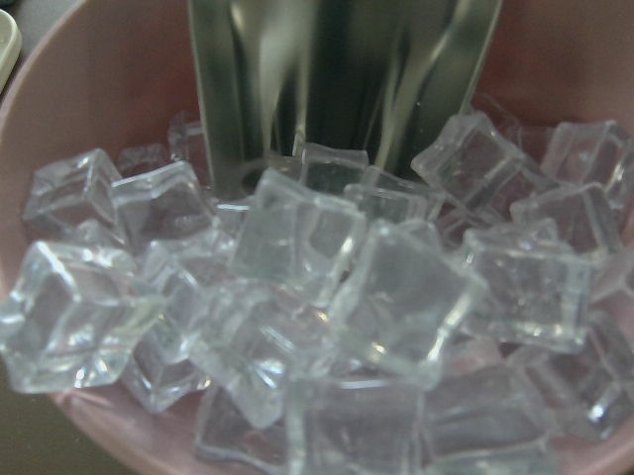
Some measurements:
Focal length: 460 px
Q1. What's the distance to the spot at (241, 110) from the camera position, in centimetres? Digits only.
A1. 16.5

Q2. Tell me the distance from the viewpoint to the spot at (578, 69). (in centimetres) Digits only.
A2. 17.1

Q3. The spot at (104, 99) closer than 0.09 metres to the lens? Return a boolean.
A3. false

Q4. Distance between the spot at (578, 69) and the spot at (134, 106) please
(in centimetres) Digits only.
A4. 16.5

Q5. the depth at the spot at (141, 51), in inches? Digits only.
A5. 6.5

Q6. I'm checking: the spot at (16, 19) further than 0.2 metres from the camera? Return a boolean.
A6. true

